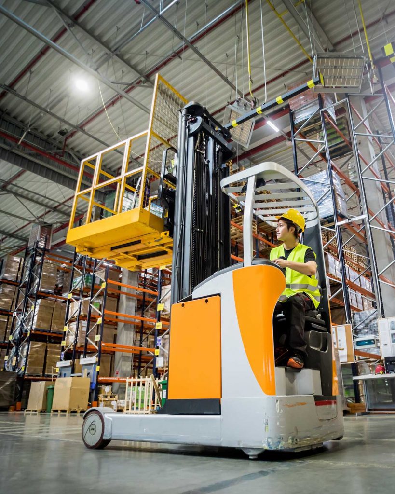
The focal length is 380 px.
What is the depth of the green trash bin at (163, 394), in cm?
398.8
